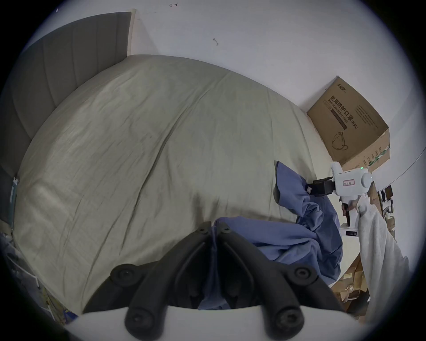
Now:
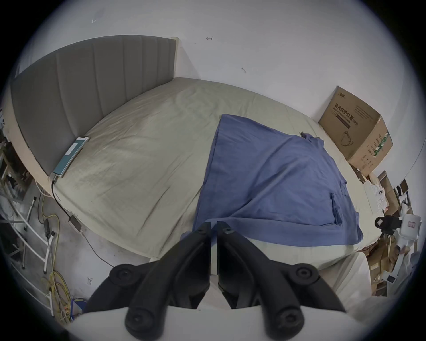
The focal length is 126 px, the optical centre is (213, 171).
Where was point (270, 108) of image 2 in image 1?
[243, 92]
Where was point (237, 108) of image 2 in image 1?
[180, 98]
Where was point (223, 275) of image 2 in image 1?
on the gripper
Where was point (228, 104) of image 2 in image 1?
[171, 91]
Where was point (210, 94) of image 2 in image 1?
[151, 77]
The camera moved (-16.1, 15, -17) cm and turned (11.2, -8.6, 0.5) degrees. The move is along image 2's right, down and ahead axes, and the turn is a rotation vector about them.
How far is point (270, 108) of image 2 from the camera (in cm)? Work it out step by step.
In image 1: (243, 92)
Lens distortion: too large to triangulate
Depth ≈ 70.3 cm
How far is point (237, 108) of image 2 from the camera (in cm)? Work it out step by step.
In image 1: (180, 98)
Lens distortion: too large to triangulate
Depth ≈ 55.0 cm
